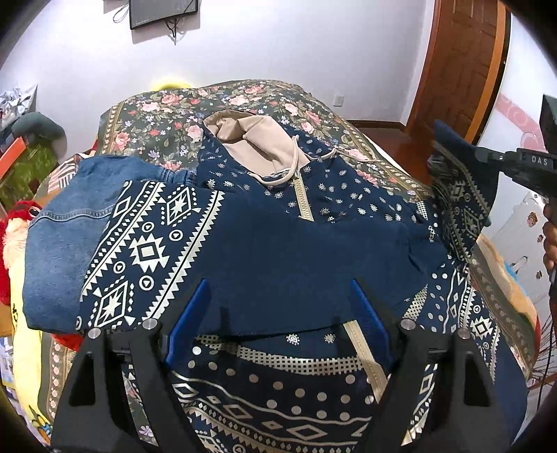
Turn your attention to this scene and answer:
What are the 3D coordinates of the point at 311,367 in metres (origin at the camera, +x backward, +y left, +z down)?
(-0.149, -0.027, 0.120)

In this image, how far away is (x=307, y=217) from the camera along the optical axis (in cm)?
28.3

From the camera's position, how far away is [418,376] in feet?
0.141

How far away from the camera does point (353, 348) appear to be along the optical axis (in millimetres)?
157

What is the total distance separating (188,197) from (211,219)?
35mm

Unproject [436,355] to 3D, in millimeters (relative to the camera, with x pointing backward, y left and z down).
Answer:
(-53, -59, 49)

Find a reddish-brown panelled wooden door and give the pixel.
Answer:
(459, 66)

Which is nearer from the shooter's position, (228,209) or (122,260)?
(122,260)

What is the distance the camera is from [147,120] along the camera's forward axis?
1.385 feet

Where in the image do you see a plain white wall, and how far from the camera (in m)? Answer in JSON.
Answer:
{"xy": [278, 45], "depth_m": 1.029}

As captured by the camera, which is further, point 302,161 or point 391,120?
point 391,120

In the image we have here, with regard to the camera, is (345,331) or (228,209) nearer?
(345,331)

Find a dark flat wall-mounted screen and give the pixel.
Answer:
(163, 12)

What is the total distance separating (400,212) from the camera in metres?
0.288

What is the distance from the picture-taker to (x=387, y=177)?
1.355 ft

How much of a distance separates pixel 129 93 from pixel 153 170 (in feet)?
4.264

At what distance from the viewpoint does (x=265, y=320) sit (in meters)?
0.163

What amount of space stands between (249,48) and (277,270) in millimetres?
1412

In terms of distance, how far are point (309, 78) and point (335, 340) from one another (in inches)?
63.93

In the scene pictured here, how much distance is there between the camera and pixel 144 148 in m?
0.404
